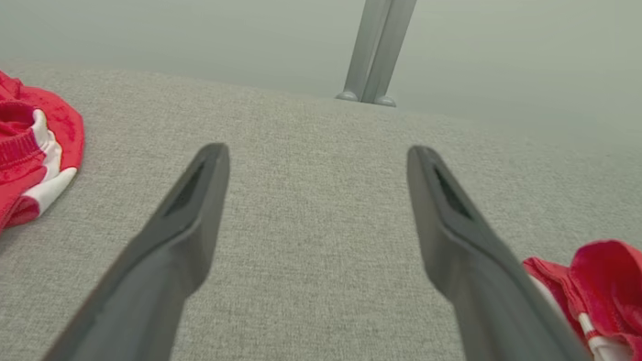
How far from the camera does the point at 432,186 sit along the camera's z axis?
0.301 ft

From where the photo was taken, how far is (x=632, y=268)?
22.5 centimetres

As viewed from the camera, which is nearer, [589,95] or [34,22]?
[34,22]

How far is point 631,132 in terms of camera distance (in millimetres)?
868

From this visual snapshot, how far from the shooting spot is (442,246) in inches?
3.28

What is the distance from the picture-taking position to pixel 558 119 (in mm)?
835

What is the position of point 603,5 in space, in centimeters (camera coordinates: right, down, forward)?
(45.9, -28.5, 70.7)

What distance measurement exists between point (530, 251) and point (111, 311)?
0.290m

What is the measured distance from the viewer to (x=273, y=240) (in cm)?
26.2

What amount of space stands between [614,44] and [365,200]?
0.693m

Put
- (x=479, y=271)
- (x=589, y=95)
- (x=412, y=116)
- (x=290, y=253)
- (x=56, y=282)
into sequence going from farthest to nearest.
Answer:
(x=589, y=95) > (x=412, y=116) > (x=290, y=253) > (x=56, y=282) > (x=479, y=271)

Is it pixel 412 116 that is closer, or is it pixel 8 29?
pixel 412 116

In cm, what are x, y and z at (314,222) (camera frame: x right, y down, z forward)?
(-0.4, 2.5, 28.1)

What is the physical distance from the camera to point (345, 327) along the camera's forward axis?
22.9cm

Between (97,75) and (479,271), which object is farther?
(97,75)

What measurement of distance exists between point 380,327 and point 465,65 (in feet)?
2.046

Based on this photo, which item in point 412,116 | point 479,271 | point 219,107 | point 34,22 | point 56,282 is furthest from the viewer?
point 34,22

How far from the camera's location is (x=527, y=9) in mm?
702

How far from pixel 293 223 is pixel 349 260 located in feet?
0.134

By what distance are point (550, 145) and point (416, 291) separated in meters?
0.285

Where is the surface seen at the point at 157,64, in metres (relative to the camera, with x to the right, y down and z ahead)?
(-0.267, -0.190, 0.704)

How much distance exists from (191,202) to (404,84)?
2.377ft

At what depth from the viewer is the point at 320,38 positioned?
70.1cm
